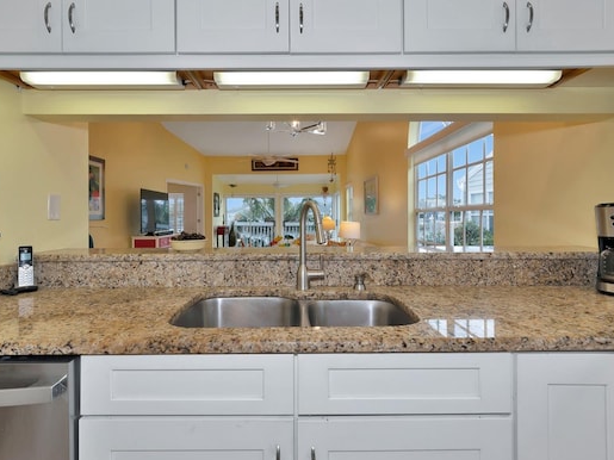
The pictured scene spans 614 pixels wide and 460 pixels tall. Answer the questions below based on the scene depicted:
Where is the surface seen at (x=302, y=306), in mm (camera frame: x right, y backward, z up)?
(-20, -1399, -294)

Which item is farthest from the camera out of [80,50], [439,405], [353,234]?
[353,234]

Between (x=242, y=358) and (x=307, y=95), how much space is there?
1.12m

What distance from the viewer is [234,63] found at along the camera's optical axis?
4.06ft

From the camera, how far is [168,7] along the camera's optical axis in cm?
121

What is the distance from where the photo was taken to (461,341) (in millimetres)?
894

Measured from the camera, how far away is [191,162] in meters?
7.34

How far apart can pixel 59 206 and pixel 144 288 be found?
62 cm

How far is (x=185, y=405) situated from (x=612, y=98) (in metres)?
1.97

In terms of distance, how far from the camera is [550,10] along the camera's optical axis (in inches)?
49.3

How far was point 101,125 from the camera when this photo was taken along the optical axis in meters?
4.05

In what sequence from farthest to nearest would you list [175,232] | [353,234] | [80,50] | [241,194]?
[241,194], [175,232], [353,234], [80,50]

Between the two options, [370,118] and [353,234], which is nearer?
[370,118]

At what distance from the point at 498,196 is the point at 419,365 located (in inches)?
83.2

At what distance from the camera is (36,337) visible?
881mm

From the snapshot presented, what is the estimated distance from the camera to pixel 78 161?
1.81 m

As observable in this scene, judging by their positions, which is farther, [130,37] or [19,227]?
[19,227]

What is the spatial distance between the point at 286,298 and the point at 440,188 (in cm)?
297

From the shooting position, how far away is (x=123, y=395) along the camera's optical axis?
0.87m

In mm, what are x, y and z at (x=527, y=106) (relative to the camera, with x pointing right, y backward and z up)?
(925, -1576, 518)

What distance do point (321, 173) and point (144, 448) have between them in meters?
7.94

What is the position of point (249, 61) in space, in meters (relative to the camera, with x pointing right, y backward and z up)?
(-0.19, -1.24, 0.57)

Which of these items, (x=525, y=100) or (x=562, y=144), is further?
(x=562, y=144)
